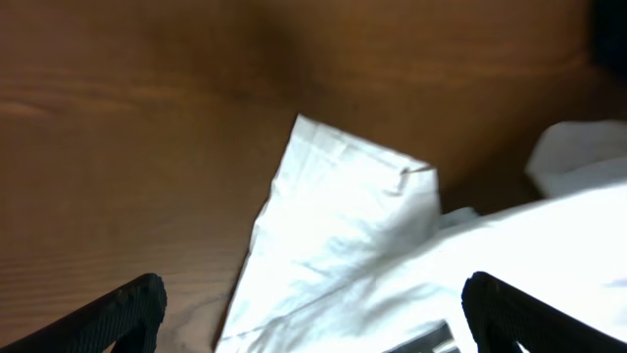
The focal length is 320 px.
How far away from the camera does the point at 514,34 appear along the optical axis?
15.40 inches

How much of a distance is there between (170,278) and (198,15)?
0.26 meters

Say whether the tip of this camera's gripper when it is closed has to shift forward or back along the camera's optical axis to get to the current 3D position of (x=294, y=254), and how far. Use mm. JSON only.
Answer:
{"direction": "forward", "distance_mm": 219}

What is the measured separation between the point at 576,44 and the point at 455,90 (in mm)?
196

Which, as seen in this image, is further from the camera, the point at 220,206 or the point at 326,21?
the point at 326,21

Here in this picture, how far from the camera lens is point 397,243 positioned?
0.34 meters

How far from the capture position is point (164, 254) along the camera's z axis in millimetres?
292

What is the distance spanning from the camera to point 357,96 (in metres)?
0.34

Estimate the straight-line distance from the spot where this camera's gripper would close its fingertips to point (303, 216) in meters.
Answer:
0.22

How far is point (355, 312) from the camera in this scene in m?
0.32

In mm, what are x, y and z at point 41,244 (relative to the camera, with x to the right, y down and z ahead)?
(-238, 58, 273)

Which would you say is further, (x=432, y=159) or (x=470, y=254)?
(x=432, y=159)

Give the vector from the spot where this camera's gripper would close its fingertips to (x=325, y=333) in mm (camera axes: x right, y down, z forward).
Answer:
(11, 122, 219)

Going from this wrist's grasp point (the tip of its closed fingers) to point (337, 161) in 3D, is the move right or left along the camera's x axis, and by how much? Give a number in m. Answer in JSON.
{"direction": "right", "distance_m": 0.023}

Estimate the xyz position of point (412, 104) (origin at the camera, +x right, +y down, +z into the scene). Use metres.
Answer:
(0.109, -0.081, 0.355)

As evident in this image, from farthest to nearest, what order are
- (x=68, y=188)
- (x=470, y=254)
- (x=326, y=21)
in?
(x=326, y=21) → (x=470, y=254) → (x=68, y=188)

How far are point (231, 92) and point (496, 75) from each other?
311 millimetres

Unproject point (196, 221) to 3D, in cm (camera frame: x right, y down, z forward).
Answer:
(-11.3, 4.1, 30.0)

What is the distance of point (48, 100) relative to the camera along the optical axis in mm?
284

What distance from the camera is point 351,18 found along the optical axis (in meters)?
0.35

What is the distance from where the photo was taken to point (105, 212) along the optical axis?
285 mm

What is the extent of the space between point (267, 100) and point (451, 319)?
0.29m

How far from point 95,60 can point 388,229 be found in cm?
32.9

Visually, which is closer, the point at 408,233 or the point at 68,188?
the point at 68,188

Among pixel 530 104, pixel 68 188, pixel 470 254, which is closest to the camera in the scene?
pixel 68 188

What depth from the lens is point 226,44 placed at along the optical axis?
0.32m

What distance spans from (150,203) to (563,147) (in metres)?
0.47
